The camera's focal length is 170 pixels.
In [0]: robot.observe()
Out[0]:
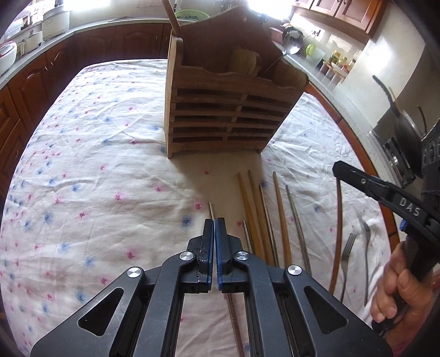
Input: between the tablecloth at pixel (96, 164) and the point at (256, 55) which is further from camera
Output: The tablecloth at pixel (96, 164)
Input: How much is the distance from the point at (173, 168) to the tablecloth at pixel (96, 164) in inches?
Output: Approximately 3.8 in
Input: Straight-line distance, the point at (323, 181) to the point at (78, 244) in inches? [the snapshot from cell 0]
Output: Approximately 14.4 in
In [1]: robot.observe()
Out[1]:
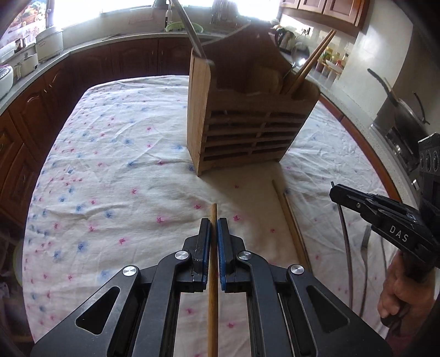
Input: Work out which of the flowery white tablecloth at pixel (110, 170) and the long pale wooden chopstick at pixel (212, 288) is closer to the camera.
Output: The long pale wooden chopstick
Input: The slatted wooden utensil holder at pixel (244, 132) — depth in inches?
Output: Approximately 7.0 in
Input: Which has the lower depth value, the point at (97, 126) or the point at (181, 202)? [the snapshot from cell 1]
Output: The point at (181, 202)
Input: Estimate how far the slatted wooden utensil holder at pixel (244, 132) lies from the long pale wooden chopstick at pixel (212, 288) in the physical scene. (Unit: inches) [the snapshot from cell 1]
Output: Approximately 6.0 in
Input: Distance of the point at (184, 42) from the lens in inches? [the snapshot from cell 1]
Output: Approximately 34.3 in
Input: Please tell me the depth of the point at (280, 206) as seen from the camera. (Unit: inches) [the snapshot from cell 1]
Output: Approximately 8.2 in
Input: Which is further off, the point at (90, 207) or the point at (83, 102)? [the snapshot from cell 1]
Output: The point at (83, 102)
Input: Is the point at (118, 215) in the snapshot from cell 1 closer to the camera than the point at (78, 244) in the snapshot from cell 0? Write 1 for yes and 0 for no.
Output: 0
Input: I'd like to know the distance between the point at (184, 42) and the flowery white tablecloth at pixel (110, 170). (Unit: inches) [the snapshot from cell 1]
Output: Approximately 45.5 in
